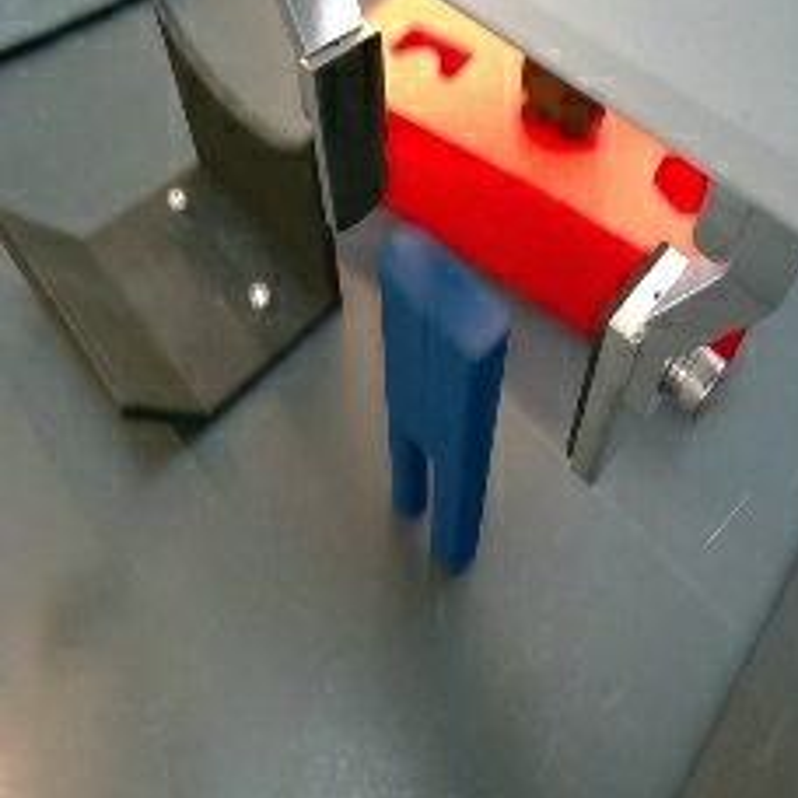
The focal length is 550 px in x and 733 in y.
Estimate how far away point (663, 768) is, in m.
0.185
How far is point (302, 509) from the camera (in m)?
0.225
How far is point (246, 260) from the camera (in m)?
0.277
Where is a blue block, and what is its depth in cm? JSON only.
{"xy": [446, 334], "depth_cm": 13.6}
